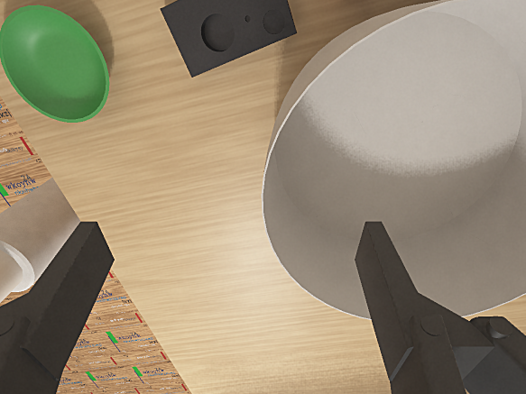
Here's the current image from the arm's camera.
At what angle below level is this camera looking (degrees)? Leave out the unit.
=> 61
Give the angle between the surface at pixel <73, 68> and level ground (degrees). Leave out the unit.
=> 0
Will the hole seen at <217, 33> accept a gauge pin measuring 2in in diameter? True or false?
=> False
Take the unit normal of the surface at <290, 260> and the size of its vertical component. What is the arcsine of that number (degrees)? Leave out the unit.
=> 0
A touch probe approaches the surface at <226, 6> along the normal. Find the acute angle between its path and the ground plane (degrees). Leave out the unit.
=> 90
